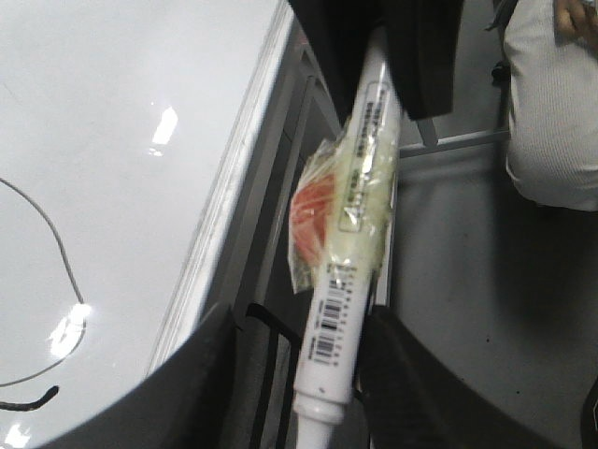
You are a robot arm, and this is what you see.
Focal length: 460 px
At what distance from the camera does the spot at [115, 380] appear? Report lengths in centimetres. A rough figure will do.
23 cm
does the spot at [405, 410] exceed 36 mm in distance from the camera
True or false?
True
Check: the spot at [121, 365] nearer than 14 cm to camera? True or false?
False
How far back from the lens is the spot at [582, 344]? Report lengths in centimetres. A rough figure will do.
100 cm
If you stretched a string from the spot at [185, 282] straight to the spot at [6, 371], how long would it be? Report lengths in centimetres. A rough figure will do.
9 cm
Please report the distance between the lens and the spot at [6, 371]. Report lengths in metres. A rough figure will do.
0.21 m
